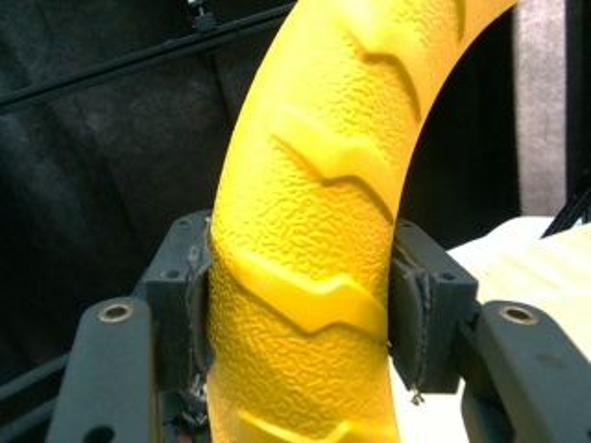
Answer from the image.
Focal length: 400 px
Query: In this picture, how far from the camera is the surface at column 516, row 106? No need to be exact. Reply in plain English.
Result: It's 51 inches away.
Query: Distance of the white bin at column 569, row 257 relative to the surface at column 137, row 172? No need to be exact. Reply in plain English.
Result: I get 38 inches.
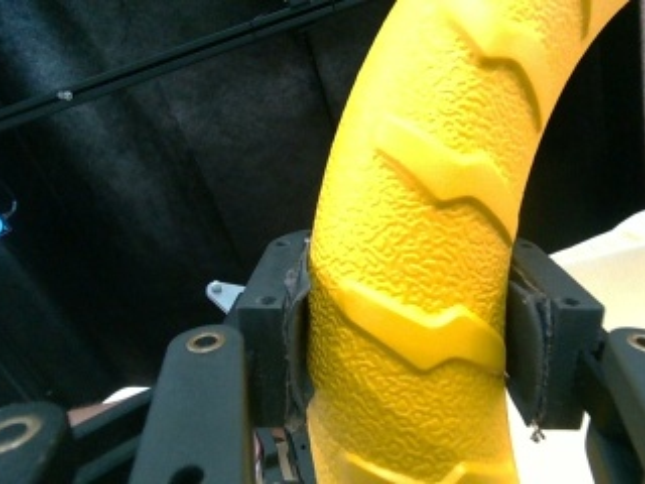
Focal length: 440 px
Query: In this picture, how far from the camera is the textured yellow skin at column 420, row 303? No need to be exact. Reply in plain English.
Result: It's 3 inches away.
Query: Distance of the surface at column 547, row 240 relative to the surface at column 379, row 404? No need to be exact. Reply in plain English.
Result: I get 57 inches.
